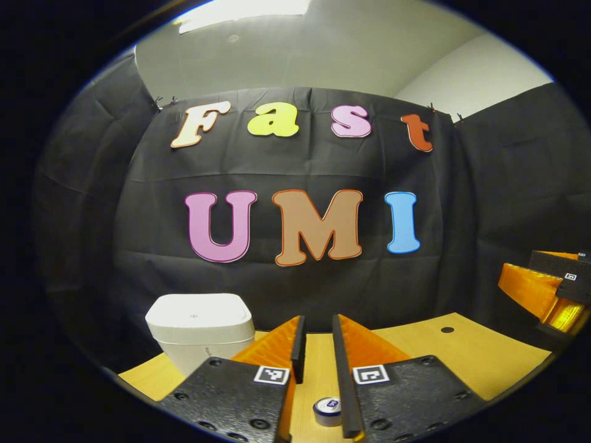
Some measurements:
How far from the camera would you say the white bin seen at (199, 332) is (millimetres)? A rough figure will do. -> ~228 millimetres
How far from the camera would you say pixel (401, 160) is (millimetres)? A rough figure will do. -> ~686 millimetres
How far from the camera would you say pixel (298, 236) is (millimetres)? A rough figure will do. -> ~682 millimetres
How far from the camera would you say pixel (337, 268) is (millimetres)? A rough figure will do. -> ~685 millimetres
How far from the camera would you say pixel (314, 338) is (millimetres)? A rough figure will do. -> ~601 millimetres
